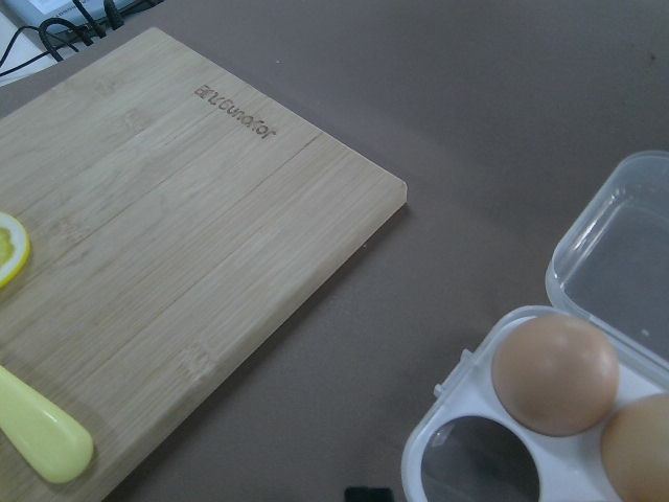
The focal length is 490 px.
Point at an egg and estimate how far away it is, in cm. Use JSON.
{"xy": [554, 370], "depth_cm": 17.3}
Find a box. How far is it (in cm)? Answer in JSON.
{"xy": [607, 274], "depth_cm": 24.7}
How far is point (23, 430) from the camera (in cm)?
19.9
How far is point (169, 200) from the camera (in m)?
0.27
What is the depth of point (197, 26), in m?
0.39
